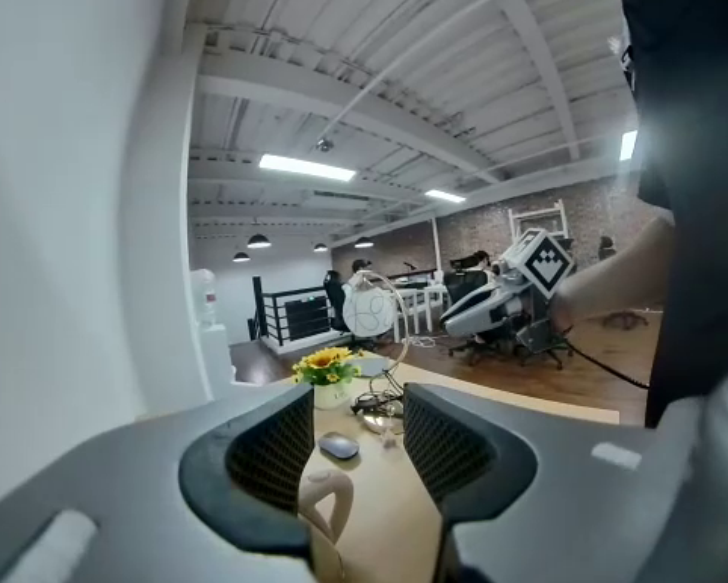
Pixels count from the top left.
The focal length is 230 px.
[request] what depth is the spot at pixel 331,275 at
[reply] Roughly 288.4 centimeters from the viewpoint.
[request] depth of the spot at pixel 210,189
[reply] 321.2 centimeters.
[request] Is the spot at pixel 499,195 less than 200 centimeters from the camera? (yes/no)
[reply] no
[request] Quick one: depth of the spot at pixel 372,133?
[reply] Maybe 254.2 centimeters.
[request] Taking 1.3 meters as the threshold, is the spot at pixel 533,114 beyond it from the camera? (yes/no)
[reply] yes
